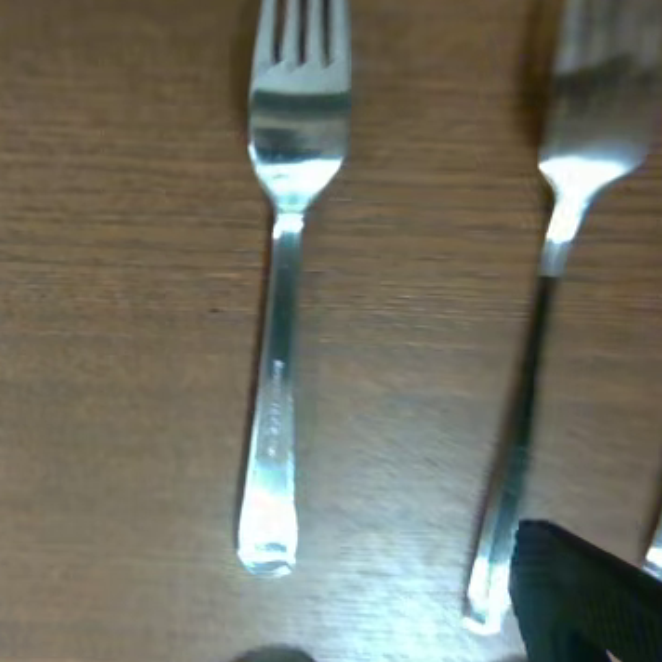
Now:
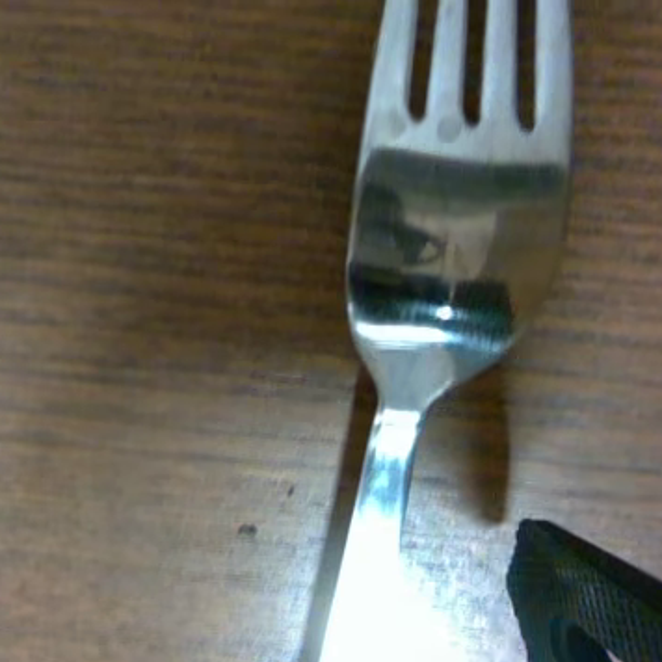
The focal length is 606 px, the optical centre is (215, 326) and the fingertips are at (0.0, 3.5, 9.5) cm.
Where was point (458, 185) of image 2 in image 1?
[302, 99]
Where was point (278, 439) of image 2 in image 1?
[226, 253]
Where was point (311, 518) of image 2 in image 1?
[248, 301]
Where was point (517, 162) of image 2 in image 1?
[324, 91]
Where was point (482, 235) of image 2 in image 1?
[315, 122]
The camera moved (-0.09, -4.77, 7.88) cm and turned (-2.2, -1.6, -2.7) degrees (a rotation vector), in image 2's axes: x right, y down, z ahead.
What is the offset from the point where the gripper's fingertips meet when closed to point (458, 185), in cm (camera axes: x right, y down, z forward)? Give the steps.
In image 1: (302, 99)
Lens distortion: small
Without the rotation = (302, 99) rotated by (2.2, 1.6, 2.7) degrees = (332, 76)
Disparity in x = 332 - 458 = -126 px
Pixels from centre = 332 - 215 = 117 px
Depth = (focal length * move right - pixels from centre * move ahead) / disparity = (606 * (-0.09) - 117 * 7.88) / (-126) = (-54.54 - 921.96) / (-126) = -976.5 / (-126) = 7.8 cm
Right of the camera = (x - centre x) * depth / focal length = (458 - 215) * 7.8 / 606 = 3.1 cm
Down from the camera = (y - centre y) * depth / focal length = (185 - 326) * 7.8 / 606 = -1.8 cm
Offset = (right, down, depth) - fingertips = (3.1, -1.8, 7.8) - (0.0, 3.5, 9.5) = (3.1, -5.3, -1.7) cm
If I closed now, would that point be between the fingertips? no
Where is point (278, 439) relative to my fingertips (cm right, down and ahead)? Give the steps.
In image 1: (226, 253)
Lens distortion: small
Without the rotation = (226, 253) rotated by (2.2, 1.6, 2.7) degrees = (247, 230)
Disparity in y = 230 - 439 = -209 px
Pixels from centre = 230 - 326 = -96 px
Depth = (focal length * move down - pixels from centre * move ahead) / disparity = (606 * (-4.77) - (-96) * 7.88) / (-209) = (-2890.62 - (-756.48)) / (-209) = -2134.14 / (-209) = 10.2 cm
Right of the camera = (x - centre x) * depth / focal length = (278 - 215) * 10.2 / 606 = 1.1 cm
Down from the camera = (y - centre y) * depth / focal length = (439 - 326) * 10.2 / 606 = 1.9 cm
Offset = (right, down, depth) - fingertips = (1.1, 1.9, 10.2) - (0.0, 3.5, 9.5) = (1.1, -1.6, 0.7) cm
If I closed now, would that point be between the fingertips? maybe
